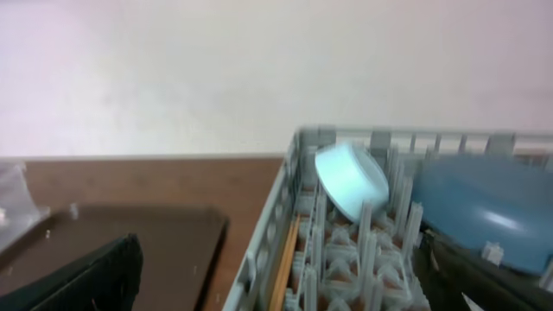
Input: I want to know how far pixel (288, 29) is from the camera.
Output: 53.1 centimeters
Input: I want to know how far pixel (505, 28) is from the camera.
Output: 49.7 centimeters
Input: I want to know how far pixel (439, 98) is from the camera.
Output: 55.7 centimeters
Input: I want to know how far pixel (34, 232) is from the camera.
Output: 43.0 centimeters
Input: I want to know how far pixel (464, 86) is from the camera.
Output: 54.4 centimeters
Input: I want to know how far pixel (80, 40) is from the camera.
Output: 57.1 centimeters
